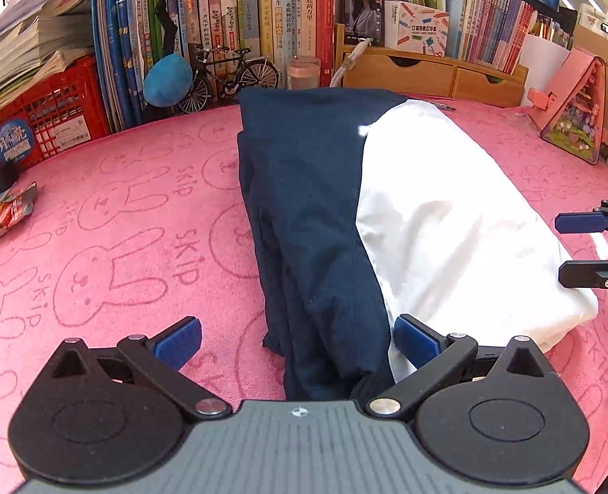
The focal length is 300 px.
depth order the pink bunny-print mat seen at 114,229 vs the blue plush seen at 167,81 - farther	the blue plush
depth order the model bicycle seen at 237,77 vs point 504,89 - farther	point 504,89
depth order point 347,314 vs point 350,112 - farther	point 350,112
